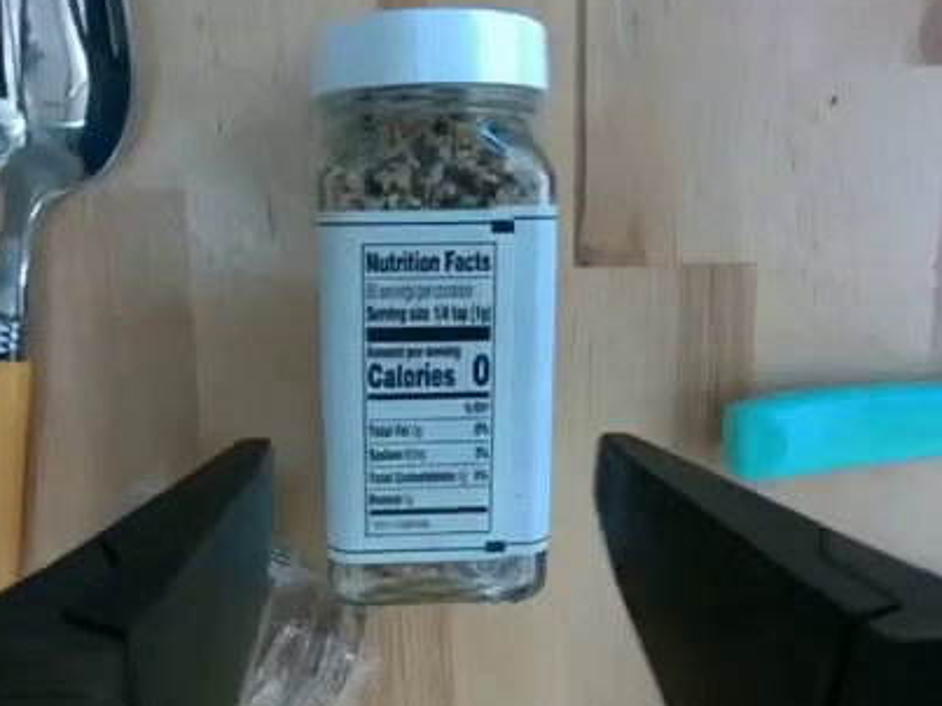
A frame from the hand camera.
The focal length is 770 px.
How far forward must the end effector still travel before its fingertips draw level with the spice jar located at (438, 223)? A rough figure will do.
About 3 centimetres.
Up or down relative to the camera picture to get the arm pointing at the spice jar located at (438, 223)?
The answer is up.
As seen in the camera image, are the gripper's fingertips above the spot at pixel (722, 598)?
Yes.
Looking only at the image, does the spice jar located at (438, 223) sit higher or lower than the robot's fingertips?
In the image, the spice jar located at (438, 223) appears higher than the robot's fingertips.
